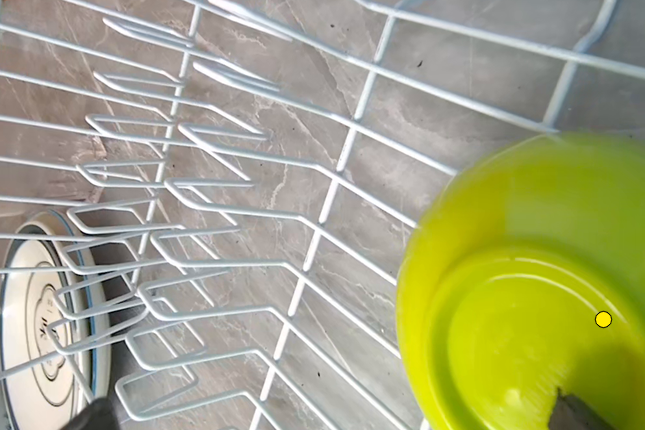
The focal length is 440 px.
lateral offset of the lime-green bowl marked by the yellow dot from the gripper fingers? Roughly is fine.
right by 6 cm

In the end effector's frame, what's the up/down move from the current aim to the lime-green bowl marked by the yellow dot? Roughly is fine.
up by 2 cm

